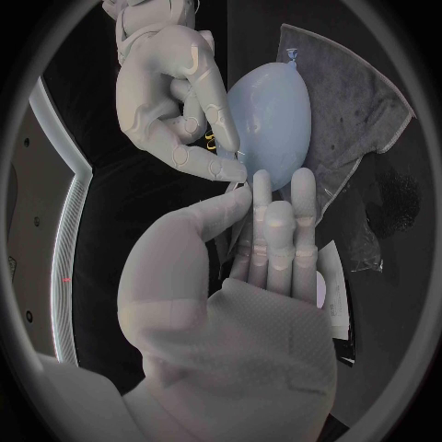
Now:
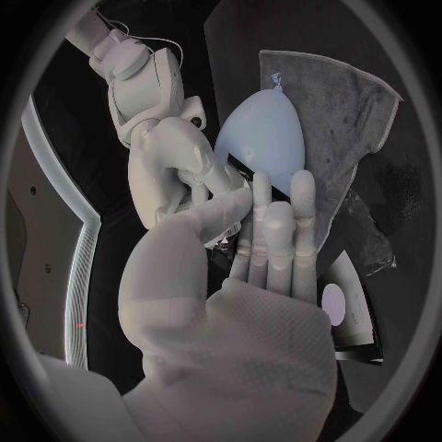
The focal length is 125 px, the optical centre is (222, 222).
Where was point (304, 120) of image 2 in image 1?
[315, 101]
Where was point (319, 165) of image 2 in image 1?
[323, 149]
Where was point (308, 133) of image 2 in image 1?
[318, 115]
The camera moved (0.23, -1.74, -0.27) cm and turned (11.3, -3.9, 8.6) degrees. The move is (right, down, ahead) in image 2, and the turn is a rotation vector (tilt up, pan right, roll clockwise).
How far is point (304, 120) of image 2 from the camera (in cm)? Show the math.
Match in image 1: (315, 101)
Lens distortion: too large to triangulate
Estimated depth ≈ 17.7 cm
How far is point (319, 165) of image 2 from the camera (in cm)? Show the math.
Match in image 1: (323, 149)
Lens distortion: too large to triangulate
Estimated depth ≈ 17.9 cm
